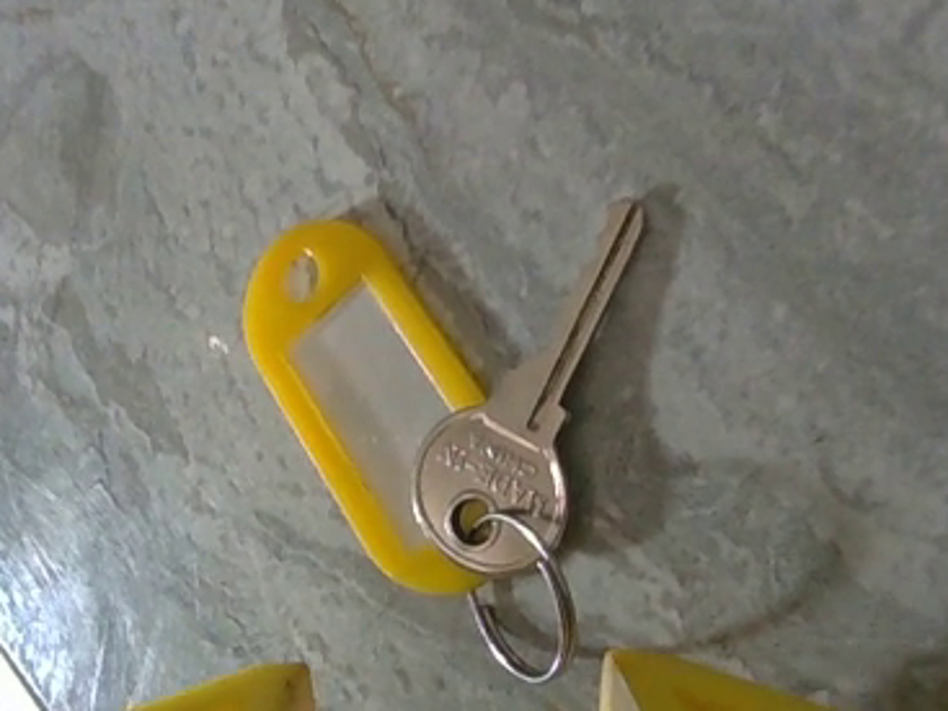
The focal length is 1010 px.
(1) For a person facing the camera, which one is on their right, the yellow plastic key tag at 355,396 or the silver key at 528,430?
A. the silver key
B. the yellow plastic key tag
Solution: B
(2) Which side of the yellow plastic key tag at 355,396 needs a block so the silver key at 528,430 can't slide sideways into it, right or left, from the camera's view?
A. right
B. left
Solution: A
